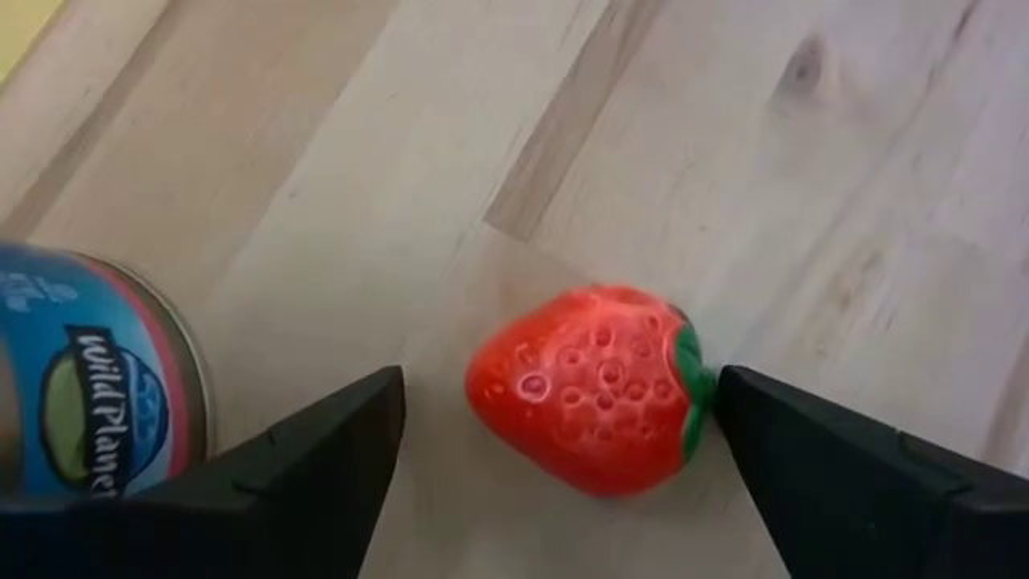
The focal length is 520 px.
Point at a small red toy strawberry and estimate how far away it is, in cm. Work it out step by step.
Location: (587, 386)
Edges: (515, 322), (693, 446)
Size in pixels = √((693 − 515)² + (446 − 322)²) = 217 px
Real size ≈ 4.0 cm
Distance = focal length × real size ÷ size in pixels = 520 × 4.0 ÷ 217 = 9.6 cm
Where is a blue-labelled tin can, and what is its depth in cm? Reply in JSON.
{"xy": [89, 394], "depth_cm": 8.4}
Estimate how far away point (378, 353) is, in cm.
11.2
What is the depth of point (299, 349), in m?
0.112
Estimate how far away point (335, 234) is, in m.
0.116
